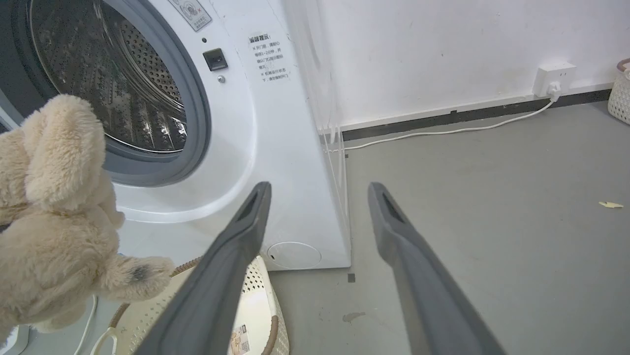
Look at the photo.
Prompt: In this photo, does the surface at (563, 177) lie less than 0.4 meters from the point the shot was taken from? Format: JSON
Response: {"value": false}

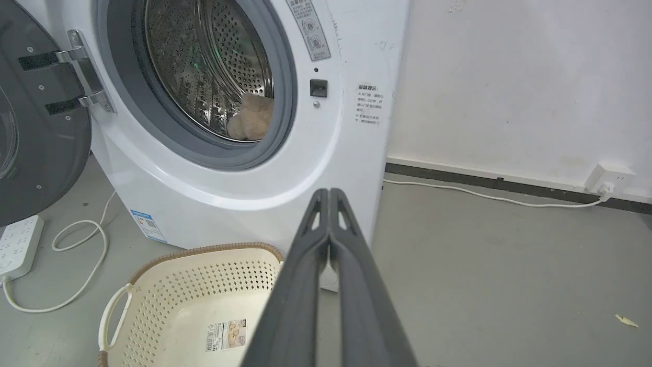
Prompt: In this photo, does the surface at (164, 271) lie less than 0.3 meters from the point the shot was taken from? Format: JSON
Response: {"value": false}

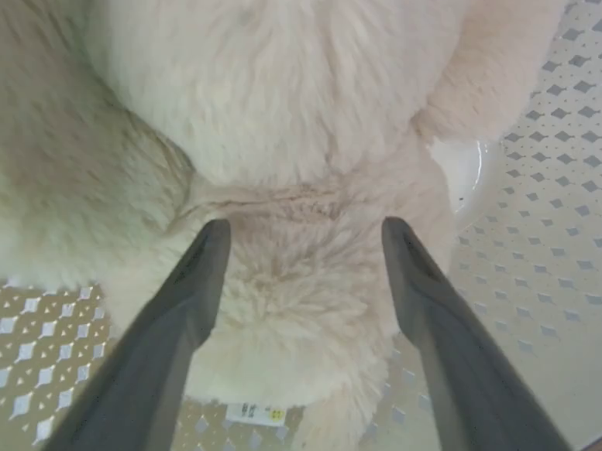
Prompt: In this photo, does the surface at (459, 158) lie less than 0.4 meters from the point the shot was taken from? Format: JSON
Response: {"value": true}

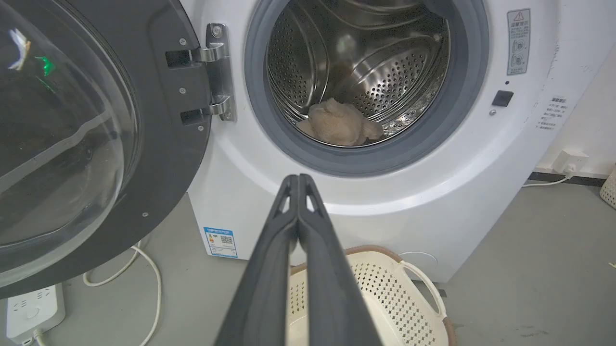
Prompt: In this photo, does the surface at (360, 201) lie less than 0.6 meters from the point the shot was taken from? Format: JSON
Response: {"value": true}

